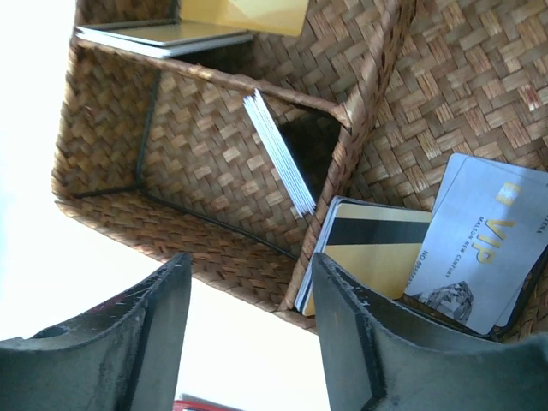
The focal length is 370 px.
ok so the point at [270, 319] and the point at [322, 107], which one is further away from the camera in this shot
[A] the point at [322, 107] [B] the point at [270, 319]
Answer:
B
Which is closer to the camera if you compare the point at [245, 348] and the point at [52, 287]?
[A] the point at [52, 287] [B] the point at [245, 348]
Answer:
B
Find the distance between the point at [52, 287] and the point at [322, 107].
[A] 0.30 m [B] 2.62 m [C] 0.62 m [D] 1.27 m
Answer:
A
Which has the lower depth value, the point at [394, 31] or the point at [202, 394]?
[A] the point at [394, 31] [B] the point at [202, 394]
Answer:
A
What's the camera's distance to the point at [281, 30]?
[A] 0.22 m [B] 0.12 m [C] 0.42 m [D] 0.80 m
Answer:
A
